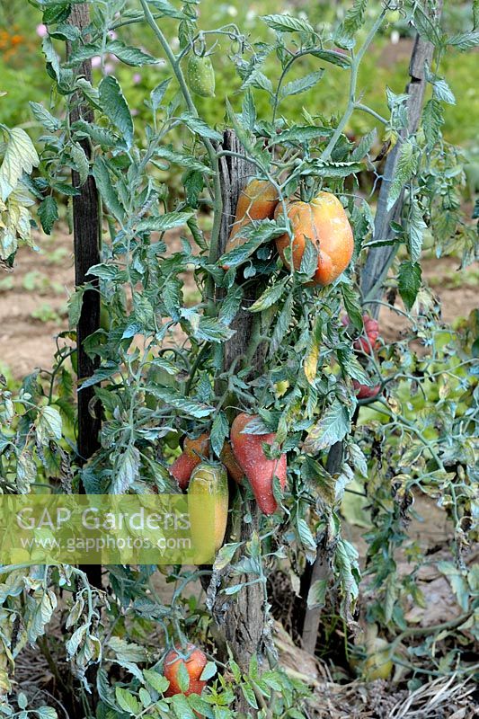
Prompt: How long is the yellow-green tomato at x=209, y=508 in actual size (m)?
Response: Roughly 0.1 m at its longest.

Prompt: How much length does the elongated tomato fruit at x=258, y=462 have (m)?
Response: Approximately 0.1 m.

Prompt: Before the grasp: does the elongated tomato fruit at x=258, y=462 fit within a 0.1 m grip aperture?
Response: yes

